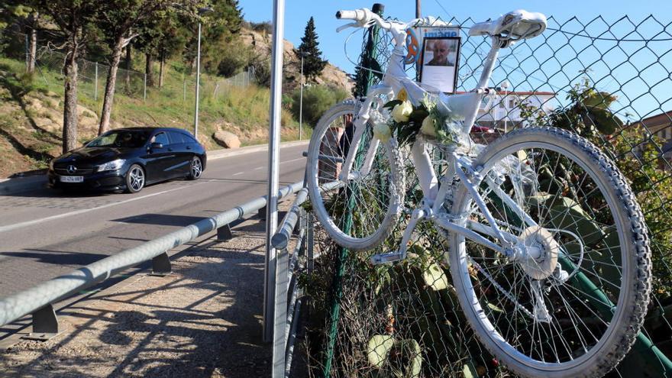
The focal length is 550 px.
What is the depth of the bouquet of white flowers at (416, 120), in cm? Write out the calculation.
Endpoints: (378, 123), (459, 144)
Physical size ≈ 33.9 cm
Size in pixels = √((459 - 378)² + (144 - 123)²) = 84 px
Distance = focal length × physical size / size in pixels = 550 × 33.9 / 84 = 222.0 cm
